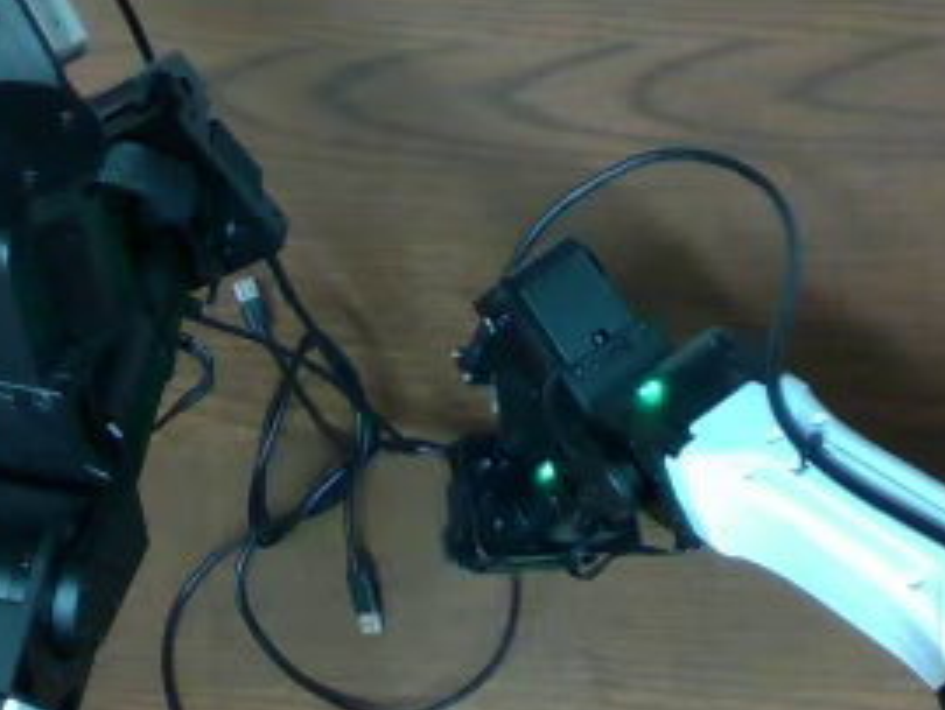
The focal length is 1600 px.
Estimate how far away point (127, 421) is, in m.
0.49
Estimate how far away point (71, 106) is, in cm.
44.6
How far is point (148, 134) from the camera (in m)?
0.53
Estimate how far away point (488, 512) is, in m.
0.80
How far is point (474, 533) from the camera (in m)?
0.79
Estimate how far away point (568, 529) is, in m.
0.79
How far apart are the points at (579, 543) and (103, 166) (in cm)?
42.6
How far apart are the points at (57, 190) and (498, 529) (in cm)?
40.1
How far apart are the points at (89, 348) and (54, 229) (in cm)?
4.5
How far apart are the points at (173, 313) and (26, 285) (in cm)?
10.4
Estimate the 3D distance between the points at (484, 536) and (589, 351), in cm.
12.8
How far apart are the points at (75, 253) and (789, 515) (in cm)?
27.3
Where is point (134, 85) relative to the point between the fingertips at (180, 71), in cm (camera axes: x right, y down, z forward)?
0.0, 2.7, -7.5
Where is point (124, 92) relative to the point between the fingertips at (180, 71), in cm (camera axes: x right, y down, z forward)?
-0.3, 2.9, -7.6
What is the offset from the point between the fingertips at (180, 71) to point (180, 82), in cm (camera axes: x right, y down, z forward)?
1.8, 2.9, -8.8
